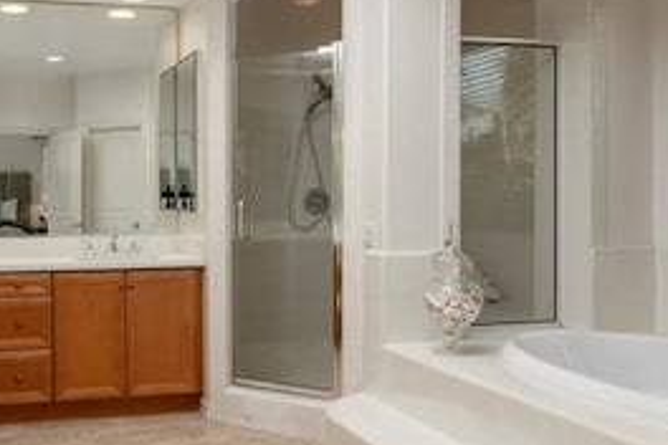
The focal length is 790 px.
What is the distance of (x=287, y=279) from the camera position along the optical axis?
14.2ft

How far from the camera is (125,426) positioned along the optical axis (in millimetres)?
4143

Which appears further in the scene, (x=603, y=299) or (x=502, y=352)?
(x=603, y=299)

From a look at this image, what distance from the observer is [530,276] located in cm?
435

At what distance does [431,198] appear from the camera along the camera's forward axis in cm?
376

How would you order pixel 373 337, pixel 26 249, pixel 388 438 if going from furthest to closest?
pixel 26 249 → pixel 373 337 → pixel 388 438

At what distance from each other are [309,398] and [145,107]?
6.61 feet

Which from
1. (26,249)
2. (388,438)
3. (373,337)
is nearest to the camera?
(388,438)

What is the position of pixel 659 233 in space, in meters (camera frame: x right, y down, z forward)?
(1.51, 0.06, 4.10)

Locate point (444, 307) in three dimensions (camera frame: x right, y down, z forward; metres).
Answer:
(0.44, 0.37, 3.51)

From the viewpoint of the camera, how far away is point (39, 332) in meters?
4.05

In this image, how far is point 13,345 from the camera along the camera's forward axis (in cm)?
399

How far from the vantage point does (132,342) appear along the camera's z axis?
4239 millimetres

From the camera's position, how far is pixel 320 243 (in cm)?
420

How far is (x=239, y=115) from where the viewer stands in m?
4.32

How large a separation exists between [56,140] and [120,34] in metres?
0.78

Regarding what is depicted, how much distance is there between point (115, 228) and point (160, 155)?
0.53m

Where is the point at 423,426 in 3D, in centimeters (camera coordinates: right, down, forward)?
(34, 82, 325)

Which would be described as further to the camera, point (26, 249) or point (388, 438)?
point (26, 249)

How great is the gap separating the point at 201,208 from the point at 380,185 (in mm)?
1322

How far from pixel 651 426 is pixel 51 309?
2937 millimetres

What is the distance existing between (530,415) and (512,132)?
2.03m

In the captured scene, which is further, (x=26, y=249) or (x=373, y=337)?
(x=26, y=249)
